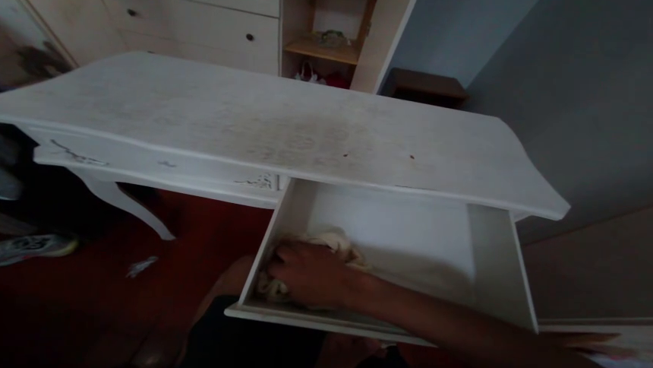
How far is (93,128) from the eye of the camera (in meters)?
0.380

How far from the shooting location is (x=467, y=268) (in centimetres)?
42.4

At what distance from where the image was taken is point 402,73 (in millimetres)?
1669

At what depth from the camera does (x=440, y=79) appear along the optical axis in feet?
5.512

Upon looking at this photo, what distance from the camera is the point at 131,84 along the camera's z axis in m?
0.466

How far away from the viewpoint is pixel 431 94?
1558 mm

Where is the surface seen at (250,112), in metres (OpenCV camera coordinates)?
(-0.148, -0.185, 0.460)

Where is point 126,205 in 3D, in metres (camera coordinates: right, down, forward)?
(-0.561, 0.079, 0.665)

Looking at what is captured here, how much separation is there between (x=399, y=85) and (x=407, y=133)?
1350mm

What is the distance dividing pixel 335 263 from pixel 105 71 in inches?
26.93

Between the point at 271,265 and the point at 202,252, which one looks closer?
the point at 271,265

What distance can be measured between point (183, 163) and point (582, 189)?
111.3 cm

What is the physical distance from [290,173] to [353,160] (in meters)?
0.110

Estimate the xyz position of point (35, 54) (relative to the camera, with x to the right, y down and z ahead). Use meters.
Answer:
(-1.828, -1.079, 1.478)

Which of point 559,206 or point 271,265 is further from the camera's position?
point 559,206

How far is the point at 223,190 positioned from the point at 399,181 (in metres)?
0.344

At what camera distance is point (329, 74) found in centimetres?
156.5

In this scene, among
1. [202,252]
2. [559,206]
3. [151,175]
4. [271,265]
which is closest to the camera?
[271,265]

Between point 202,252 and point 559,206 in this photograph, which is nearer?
point 559,206

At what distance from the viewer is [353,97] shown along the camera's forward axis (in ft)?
1.873

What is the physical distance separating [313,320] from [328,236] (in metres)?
0.142

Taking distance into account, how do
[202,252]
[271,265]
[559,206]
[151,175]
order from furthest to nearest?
1. [202,252]
2. [151,175]
3. [559,206]
4. [271,265]

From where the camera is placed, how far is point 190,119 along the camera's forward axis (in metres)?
0.417
